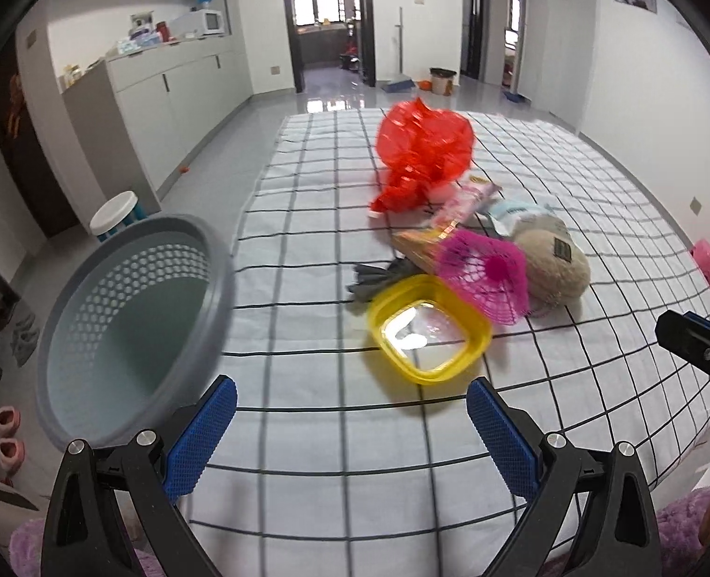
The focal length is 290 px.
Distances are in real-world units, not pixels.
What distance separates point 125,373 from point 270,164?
1.174ft

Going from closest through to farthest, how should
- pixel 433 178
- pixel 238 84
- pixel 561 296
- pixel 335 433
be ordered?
1. pixel 335 433
2. pixel 561 296
3. pixel 433 178
4. pixel 238 84

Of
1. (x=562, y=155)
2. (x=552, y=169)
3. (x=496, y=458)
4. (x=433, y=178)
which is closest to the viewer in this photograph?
(x=496, y=458)

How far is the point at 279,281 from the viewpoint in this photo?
0.725 feet

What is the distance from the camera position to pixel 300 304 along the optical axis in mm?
206

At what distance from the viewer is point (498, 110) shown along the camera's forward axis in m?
2.081

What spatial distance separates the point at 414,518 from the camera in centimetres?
11.4

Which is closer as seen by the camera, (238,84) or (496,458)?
(496,458)

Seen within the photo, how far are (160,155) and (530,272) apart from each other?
1609mm

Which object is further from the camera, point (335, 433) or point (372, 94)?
point (372, 94)

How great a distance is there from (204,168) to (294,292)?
5.256 ft

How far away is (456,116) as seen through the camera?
23.6 centimetres

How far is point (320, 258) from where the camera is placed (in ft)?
0.770

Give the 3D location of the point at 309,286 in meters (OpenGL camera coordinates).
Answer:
(-0.035, 0.001, -0.217)

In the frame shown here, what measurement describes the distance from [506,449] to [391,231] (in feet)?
0.686

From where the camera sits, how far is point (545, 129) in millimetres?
500

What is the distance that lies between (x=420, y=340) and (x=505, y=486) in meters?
0.112

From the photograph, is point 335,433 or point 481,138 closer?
point 335,433

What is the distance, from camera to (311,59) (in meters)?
3.310

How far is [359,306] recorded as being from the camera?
20.4cm

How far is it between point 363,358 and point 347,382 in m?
0.019

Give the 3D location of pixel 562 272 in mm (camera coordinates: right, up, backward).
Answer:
(153, 13, -172)

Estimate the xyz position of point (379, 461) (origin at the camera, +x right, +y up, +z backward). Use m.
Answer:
(0.014, -0.095, -0.137)
